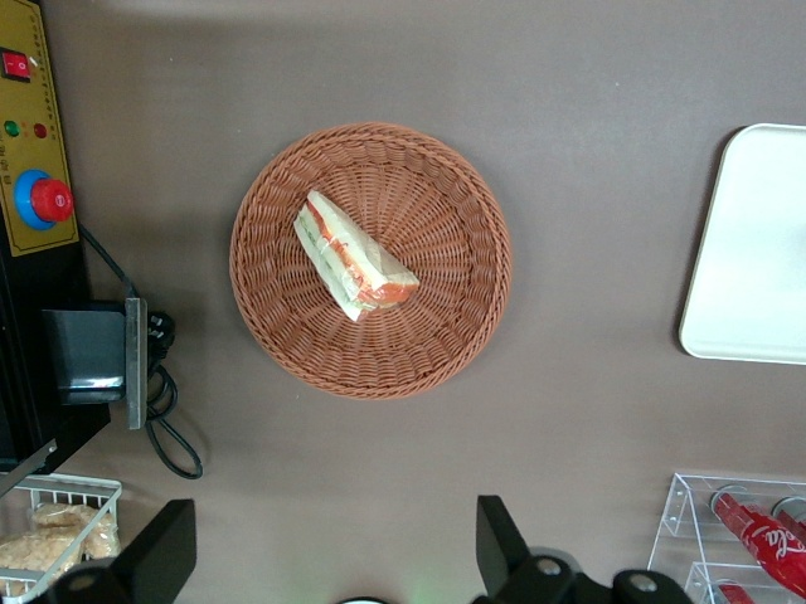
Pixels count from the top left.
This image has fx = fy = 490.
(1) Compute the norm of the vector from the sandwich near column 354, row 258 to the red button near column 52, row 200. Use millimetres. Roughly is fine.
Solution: approximately 304 millimeters
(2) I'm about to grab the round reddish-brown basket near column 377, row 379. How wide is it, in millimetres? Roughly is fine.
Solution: approximately 292 millimeters
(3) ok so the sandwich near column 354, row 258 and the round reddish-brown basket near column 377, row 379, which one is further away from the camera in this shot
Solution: the round reddish-brown basket
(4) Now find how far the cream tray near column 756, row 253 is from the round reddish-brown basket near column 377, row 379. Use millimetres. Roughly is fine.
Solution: approximately 459 millimeters
